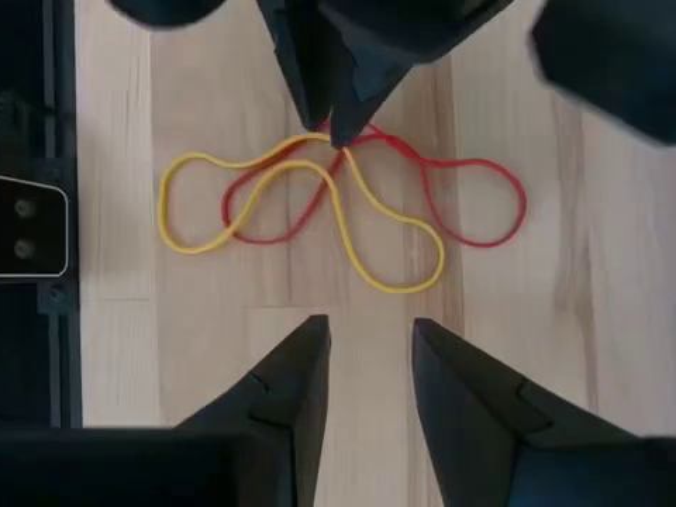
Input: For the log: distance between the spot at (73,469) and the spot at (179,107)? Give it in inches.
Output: 8.1 in
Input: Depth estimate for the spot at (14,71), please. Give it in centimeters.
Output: 23.6 cm
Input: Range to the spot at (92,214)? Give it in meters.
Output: 0.223 m
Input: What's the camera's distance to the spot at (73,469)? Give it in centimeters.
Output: 3.5 cm
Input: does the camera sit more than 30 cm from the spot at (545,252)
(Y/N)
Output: N
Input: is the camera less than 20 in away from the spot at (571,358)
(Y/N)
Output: Y
